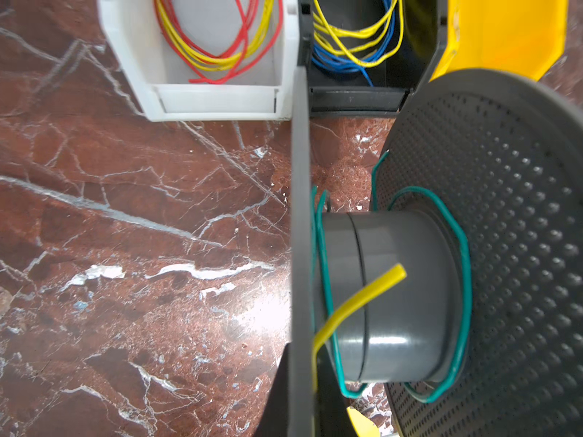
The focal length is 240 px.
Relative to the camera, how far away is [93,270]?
24.7 cm

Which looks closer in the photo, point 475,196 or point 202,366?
point 475,196

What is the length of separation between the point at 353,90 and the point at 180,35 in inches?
6.40

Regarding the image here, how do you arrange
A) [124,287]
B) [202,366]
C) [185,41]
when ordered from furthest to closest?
[202,366], [124,287], [185,41]

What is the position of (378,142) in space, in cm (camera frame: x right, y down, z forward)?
(9.9, -8.0, 27.2)

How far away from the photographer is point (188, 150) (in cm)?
24.5

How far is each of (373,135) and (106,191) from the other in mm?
273

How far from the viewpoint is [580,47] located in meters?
0.298

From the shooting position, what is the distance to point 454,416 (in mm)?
99

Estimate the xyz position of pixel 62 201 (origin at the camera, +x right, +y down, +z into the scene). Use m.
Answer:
(-0.206, -0.014, 0.236)

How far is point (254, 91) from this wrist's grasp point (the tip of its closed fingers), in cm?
18.9

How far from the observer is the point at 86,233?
24.2 centimetres

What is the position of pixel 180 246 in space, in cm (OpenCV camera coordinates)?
(-11.1, 2.6, 25.5)

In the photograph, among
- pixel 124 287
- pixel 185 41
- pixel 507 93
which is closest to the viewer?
pixel 507 93

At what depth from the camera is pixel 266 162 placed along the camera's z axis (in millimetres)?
257

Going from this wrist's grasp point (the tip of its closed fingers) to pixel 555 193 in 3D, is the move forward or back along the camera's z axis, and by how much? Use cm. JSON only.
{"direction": "back", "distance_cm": 3.1}

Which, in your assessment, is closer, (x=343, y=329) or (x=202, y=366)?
(x=343, y=329)

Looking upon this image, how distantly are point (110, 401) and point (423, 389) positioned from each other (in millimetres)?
305

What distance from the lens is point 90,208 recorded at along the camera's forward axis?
9.44 inches

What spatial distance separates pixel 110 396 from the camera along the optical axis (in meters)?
0.263

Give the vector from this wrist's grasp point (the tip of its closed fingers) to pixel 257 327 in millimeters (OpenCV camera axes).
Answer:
(-42, 63, 183)

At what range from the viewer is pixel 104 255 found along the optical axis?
0.246 m

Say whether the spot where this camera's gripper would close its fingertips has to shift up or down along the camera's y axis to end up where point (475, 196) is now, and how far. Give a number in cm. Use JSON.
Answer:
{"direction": "up", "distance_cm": 5.8}

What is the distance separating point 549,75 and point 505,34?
12.0 centimetres

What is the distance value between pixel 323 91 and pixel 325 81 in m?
0.053

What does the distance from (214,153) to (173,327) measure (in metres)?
0.174
